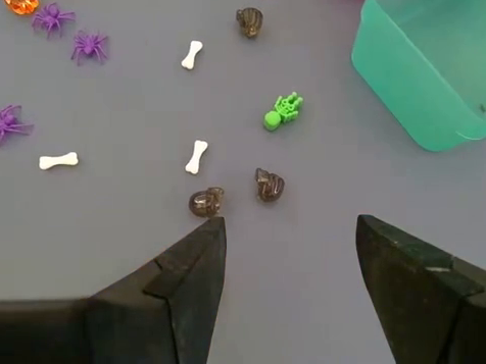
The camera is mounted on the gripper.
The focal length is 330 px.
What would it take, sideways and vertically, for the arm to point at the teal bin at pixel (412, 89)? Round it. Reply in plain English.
To aim the arm at the teal bin at pixel (412, 89), jog it 4 inches right and 1 inch up.

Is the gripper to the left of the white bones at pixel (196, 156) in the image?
No.

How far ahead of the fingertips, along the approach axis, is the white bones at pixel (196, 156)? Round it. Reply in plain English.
The forward offset of the white bones at pixel (196, 156) from the gripper's fingertips along the gripper's axis is 5 inches.

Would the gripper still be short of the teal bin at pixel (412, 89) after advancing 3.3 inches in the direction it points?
Yes.

